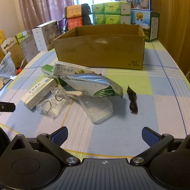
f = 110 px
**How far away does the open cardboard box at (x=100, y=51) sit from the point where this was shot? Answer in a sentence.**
The distance from the camera to the open cardboard box at (x=100, y=51) is 37.3 centimeters.

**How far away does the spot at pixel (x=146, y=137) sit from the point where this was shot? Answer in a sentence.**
The distance from the camera to the spot at pixel (x=146, y=137) is 10.5 centimeters.

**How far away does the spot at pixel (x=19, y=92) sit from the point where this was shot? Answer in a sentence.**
The distance from the camera to the spot at pixel (x=19, y=92) is 39.5 centimeters.

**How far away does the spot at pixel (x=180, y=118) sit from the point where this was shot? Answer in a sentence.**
The distance from the camera to the spot at pixel (x=180, y=118) is 21.8 centimeters.

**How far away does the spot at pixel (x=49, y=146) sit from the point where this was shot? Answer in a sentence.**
The distance from the camera to the spot at pixel (x=49, y=146) is 7.0 centimeters.

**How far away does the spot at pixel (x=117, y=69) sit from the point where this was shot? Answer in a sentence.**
The distance from the camera to the spot at pixel (x=117, y=69) is 40.1 centimeters.

